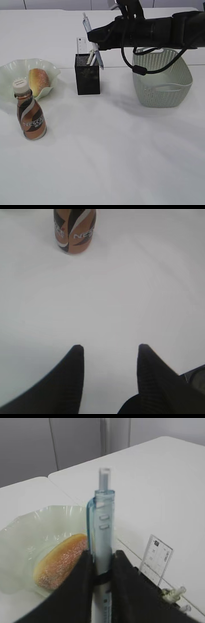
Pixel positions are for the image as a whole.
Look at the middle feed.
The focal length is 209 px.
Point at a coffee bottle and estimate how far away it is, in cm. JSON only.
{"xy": [75, 230], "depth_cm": 27.7}
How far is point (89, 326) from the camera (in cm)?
33.0
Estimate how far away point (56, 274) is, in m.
0.335
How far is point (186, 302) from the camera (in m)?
0.374
